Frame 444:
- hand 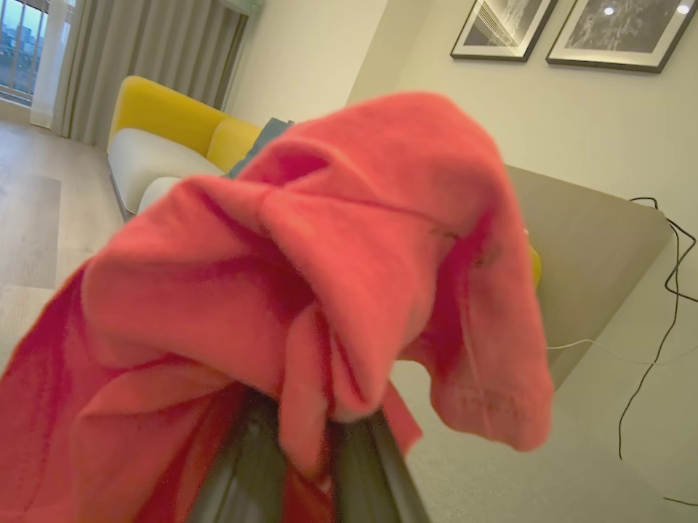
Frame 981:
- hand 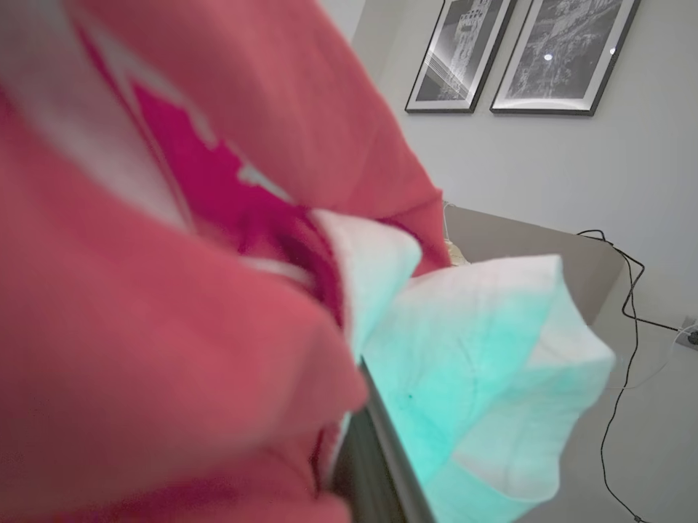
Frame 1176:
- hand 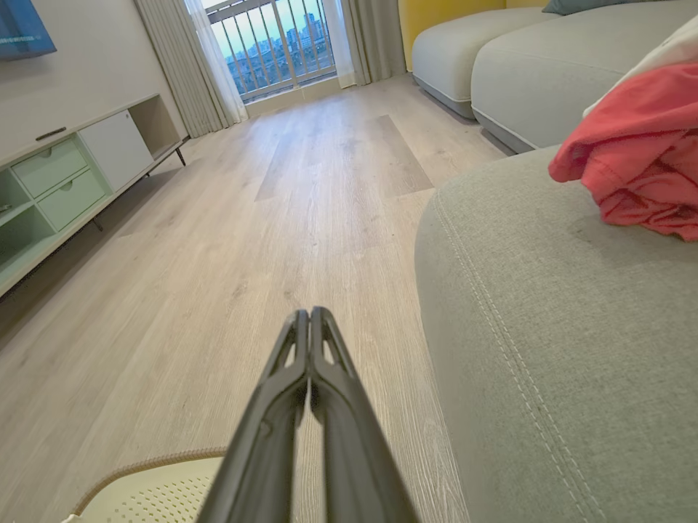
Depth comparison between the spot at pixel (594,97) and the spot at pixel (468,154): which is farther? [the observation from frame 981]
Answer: the spot at pixel (468,154)
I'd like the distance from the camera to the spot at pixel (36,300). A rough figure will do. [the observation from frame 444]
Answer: 895 millimetres
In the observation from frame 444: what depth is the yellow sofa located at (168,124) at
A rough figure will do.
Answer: 2465 millimetres
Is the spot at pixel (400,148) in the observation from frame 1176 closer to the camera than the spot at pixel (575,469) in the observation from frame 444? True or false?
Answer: false
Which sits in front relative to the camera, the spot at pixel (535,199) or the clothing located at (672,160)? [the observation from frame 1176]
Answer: the clothing located at (672,160)
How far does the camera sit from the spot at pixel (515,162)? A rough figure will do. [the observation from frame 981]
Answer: 1660 millimetres
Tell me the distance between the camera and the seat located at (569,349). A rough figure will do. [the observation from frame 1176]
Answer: 232 millimetres
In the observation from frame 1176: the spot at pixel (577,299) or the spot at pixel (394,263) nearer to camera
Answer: the spot at pixel (577,299)
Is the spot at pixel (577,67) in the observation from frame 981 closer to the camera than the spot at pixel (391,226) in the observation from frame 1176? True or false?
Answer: false
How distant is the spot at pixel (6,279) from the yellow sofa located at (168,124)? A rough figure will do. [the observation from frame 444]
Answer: 1889 millimetres
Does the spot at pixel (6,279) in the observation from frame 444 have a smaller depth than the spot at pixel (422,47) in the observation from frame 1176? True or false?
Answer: true
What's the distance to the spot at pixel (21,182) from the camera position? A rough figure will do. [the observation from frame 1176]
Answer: 1182 millimetres
